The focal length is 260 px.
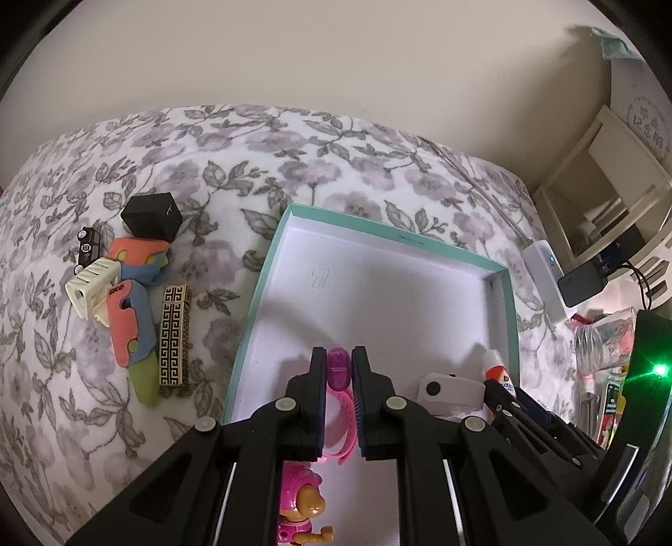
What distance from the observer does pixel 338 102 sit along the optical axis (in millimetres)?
335

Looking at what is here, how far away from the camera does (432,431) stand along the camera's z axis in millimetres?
64

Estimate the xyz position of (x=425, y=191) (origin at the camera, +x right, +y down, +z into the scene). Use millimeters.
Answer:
(114, -123, 297)

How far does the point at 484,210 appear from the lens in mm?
309

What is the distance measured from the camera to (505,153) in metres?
0.372

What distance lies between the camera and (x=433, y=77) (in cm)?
27.9

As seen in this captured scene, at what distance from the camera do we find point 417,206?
0.282 metres

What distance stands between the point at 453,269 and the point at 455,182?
161 millimetres

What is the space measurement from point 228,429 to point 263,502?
3.4cm

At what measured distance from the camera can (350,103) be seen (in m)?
0.336

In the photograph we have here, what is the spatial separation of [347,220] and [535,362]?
26.5 cm

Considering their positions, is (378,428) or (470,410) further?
(470,410)

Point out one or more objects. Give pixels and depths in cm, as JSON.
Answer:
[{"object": "flowery blanket", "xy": [294, 143], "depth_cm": 29.4}, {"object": "purple tube", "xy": [338, 370], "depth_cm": 11.3}]

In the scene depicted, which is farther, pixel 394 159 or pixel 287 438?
pixel 394 159

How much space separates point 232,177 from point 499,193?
398mm

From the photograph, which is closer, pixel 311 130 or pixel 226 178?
pixel 226 178

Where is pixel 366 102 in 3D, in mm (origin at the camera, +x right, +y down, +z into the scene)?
(50, -297, 332)

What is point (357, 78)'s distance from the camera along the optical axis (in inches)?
11.76
